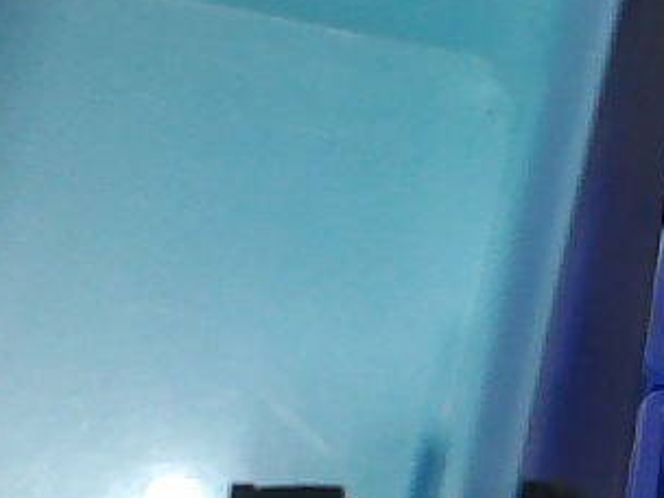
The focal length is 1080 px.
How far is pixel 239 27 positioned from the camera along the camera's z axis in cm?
24.8

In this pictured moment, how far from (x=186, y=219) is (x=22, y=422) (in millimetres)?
51

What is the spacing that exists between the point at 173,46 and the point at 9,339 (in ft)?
0.240

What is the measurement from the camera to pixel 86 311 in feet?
0.703

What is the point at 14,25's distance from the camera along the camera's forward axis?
24.4 cm

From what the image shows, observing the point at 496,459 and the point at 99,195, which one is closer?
the point at 496,459

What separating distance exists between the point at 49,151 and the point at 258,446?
0.075 metres

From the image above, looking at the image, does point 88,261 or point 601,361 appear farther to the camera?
point 601,361

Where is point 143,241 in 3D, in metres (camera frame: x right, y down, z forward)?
(-0.037, -0.001, 0.216)

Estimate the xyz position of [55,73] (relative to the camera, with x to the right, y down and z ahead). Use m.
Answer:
(-0.058, -0.037, 0.234)

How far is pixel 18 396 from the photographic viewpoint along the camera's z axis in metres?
0.215

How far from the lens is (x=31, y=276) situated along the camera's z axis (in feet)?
0.707

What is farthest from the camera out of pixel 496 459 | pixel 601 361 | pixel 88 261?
pixel 601 361

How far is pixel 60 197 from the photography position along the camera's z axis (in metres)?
0.219

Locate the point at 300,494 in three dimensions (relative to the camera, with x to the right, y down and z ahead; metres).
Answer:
(-0.003, 0.026, 0.113)

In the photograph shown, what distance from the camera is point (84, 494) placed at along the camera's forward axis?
0.738ft

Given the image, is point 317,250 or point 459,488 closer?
point 459,488

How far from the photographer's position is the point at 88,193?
218 mm

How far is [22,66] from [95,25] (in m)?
0.019

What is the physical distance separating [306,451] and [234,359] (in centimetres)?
3.0

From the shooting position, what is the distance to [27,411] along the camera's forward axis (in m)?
0.216

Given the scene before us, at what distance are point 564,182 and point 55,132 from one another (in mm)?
137

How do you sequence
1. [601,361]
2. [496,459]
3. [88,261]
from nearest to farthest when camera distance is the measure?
[496,459]
[88,261]
[601,361]
